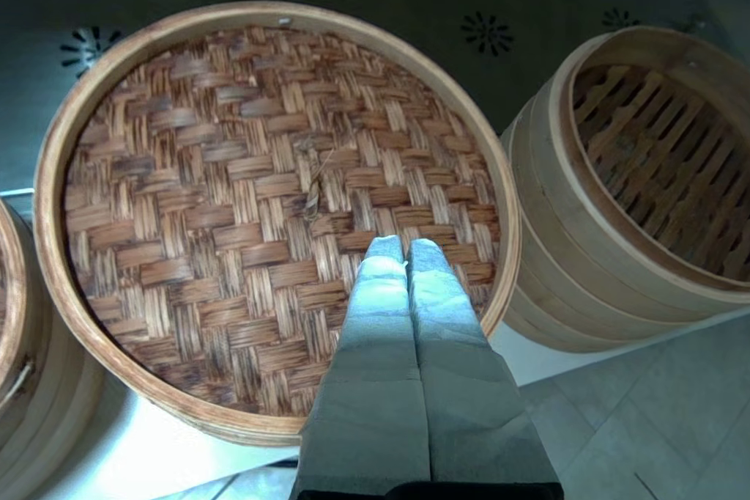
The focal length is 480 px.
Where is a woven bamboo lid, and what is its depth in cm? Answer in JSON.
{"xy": [264, 138], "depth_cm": 26.8}
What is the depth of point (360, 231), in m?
0.263
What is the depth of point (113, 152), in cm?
25.7
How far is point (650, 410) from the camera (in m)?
1.499
